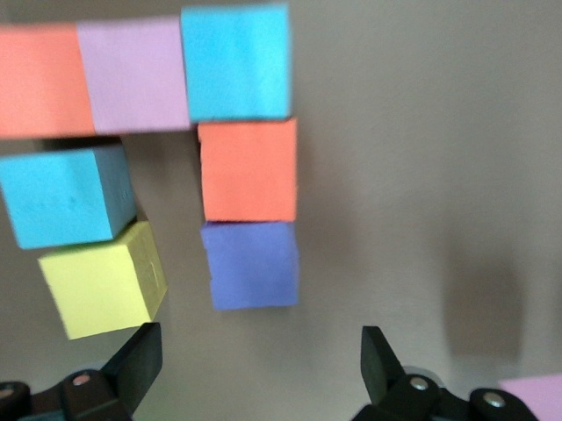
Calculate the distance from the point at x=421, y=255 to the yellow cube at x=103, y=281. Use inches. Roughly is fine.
Roughly 10 inches in a straight line.
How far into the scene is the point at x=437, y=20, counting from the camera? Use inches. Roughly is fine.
It's roughly 9 inches from the lens.
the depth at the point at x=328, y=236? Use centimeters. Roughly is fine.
Its depth is about 28 centimeters.
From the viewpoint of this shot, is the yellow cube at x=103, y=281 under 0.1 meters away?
No
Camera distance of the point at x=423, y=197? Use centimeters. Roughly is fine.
Roughly 27 centimeters.
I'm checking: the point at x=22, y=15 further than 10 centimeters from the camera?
Yes
